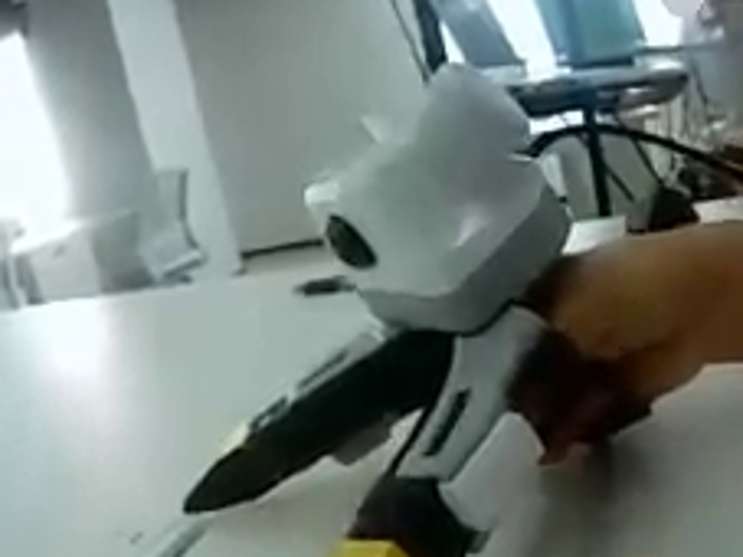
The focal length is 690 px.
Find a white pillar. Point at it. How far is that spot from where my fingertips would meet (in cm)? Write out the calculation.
Where the fingertips would meet: pixel (267, 542), depth ≈ 12.4 cm
White pillar: pixel (103, 21), depth ≈ 393.2 cm
Forward = object depth - fingertip depth = 393.2 - 12.4 = 380.8 cm
Right of the fingertips ≈ -108.1 cm
Down from the fingertips ≈ -159.5 cm
Distance = √(forward² + right² + down²) = √(380.8² + (-108.1)² + (-159.5)²) = 426.8 cm
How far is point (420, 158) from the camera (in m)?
0.214
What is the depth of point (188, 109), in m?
4.303
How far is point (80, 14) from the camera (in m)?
3.987
